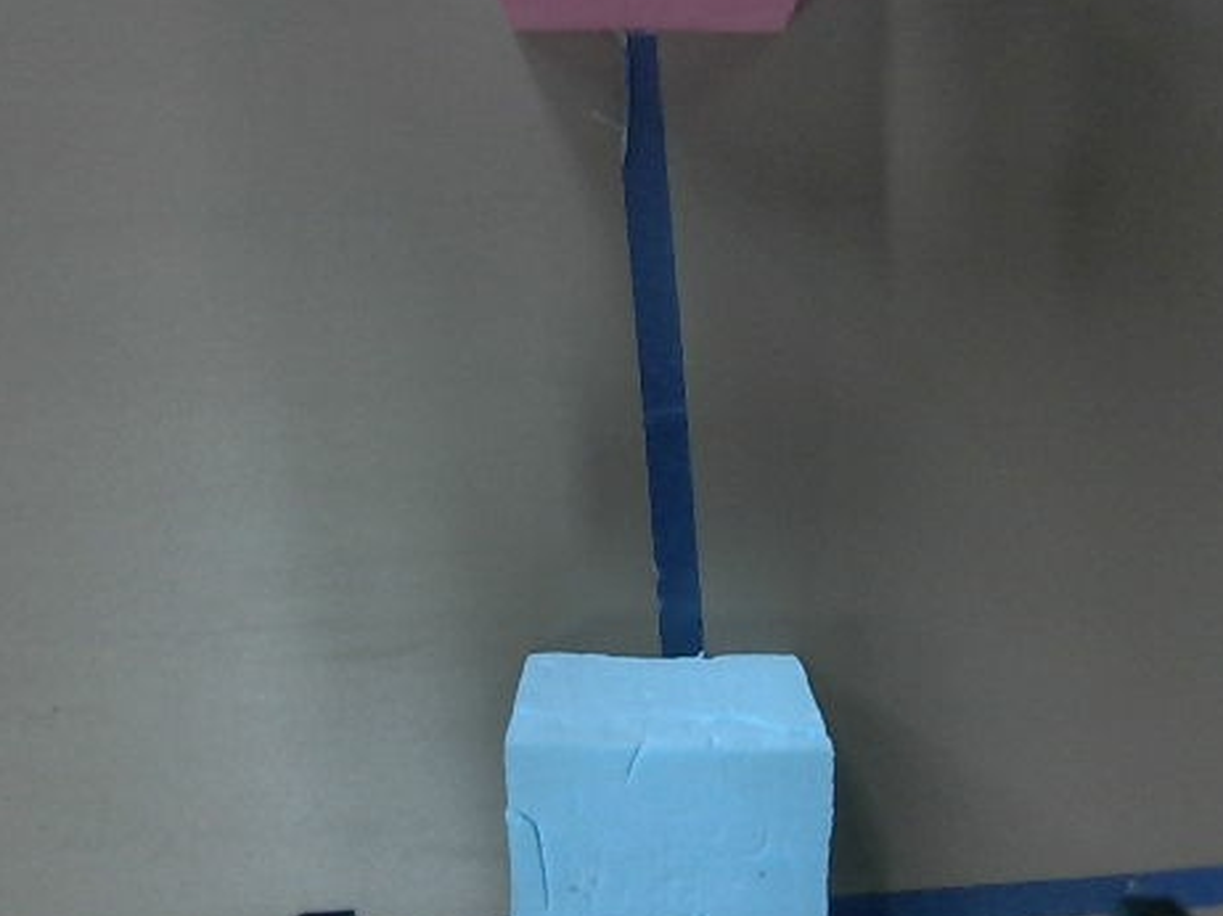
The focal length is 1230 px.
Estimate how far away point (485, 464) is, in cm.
27.6
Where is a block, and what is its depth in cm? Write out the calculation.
Position in the image: (668, 779)
Opposite edges: (510, 850), (828, 854)
Apparent size = √((828 - 510)² + (854 - 850)²) = 318 px
Physical size ≈ 5.8 cm
Distance from the camera = focal length · physical size / apparent size = 1230 · 5.8 / 318 = 22.4 cm
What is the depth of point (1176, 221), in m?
0.267
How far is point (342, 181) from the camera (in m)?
0.267
